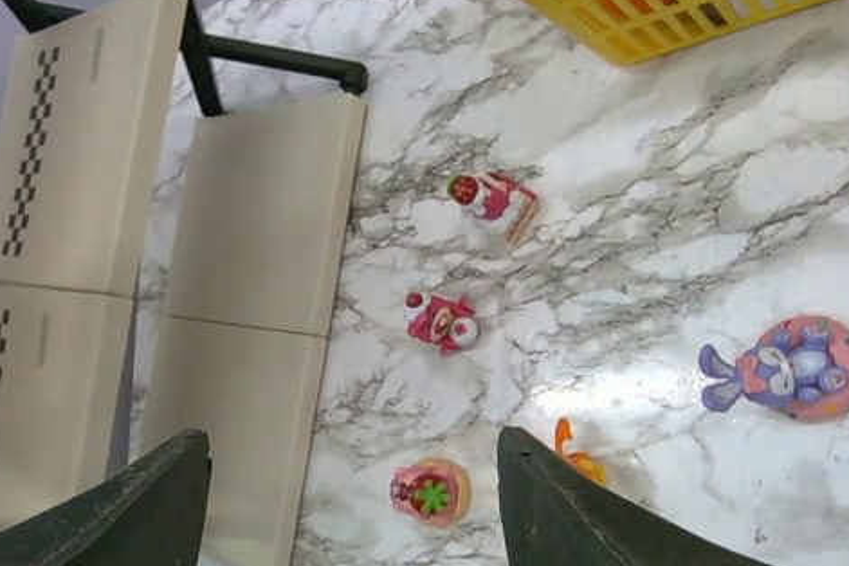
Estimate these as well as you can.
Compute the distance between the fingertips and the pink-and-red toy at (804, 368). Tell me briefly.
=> approx 0.355 m
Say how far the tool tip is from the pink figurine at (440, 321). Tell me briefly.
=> Close to 0.403 m.
